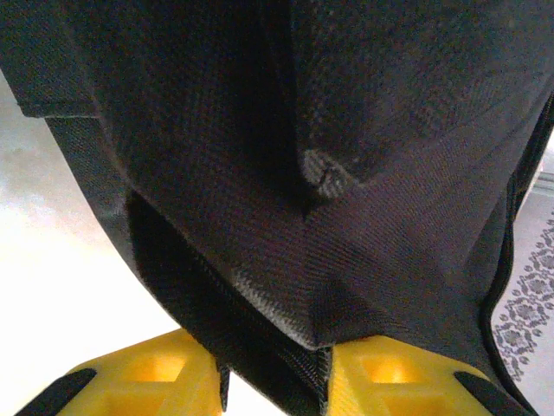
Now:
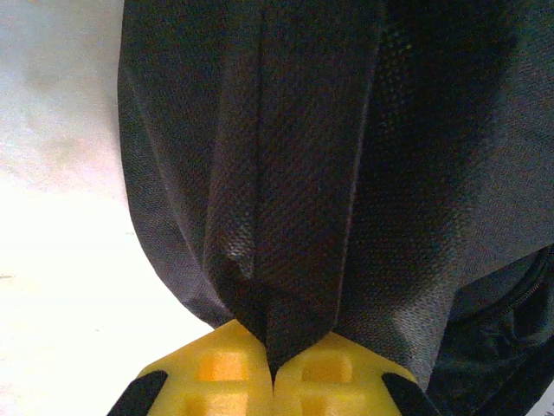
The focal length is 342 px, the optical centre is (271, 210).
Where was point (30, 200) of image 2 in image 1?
out of view
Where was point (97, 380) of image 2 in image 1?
out of view
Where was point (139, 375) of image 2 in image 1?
on the gripper
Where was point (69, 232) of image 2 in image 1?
out of view
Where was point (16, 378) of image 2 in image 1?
out of view
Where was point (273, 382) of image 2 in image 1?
on the gripper
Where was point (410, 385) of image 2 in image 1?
on the gripper
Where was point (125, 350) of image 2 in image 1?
out of view
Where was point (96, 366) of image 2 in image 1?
out of view
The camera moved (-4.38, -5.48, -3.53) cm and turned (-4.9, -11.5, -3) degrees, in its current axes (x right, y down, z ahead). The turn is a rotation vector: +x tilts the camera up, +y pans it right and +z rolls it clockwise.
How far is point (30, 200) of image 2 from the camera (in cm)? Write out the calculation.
In image 1: out of view, so can't triangulate
Estimated depth ≈ 12.4 cm
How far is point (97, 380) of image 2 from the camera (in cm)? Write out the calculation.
In image 1: out of view, so can't triangulate
Estimated depth ≈ 16.7 cm
